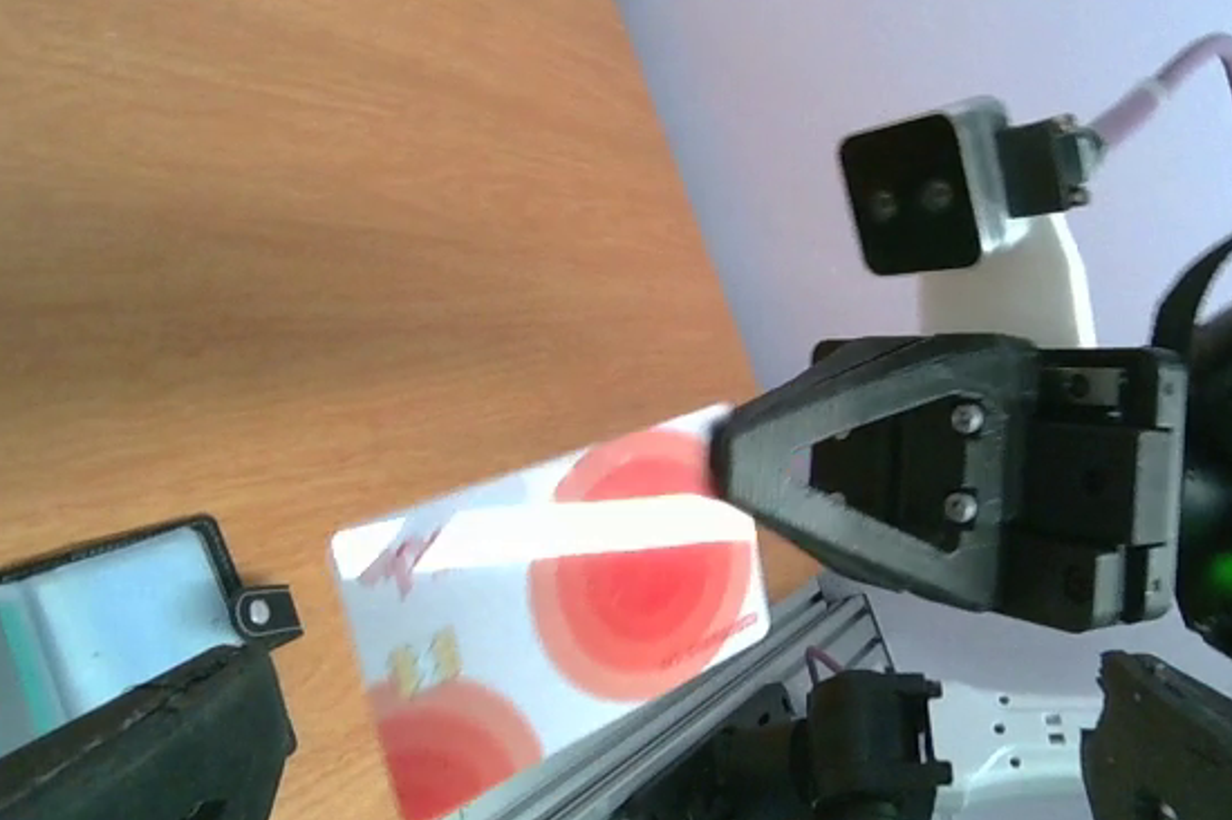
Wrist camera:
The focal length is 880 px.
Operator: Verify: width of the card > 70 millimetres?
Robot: nope
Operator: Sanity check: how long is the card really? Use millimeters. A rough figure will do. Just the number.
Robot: 82
